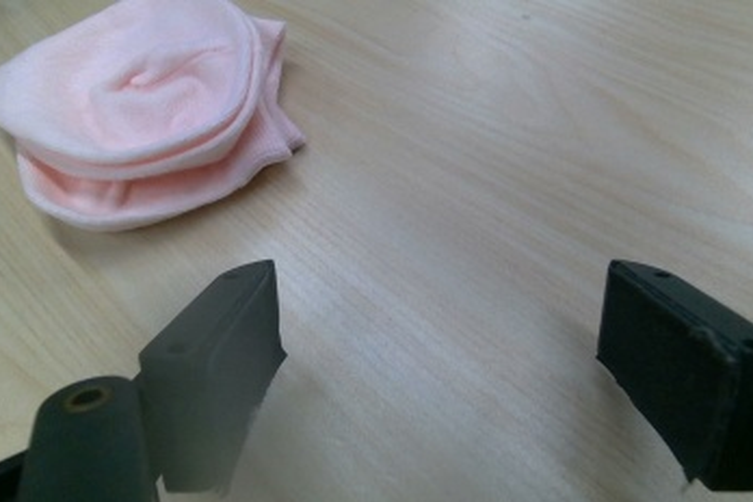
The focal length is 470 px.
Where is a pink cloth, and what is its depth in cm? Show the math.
Location: (135, 102)
Opposite edges: (20, 174), (279, 45)
Size in pixels = √((279 − 20)² + (174 − 45)²) = 289 px
True size ≈ 9.0 cm
Depth = focal length × true size ÷ size in pixels = 470 × 9.0 ÷ 289 = 14.6 cm
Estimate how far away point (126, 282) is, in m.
0.13
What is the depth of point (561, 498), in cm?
9.6
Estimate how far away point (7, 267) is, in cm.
13.3
